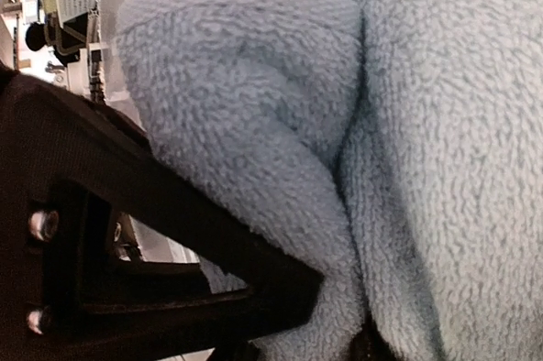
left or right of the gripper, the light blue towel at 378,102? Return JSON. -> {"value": "right"}
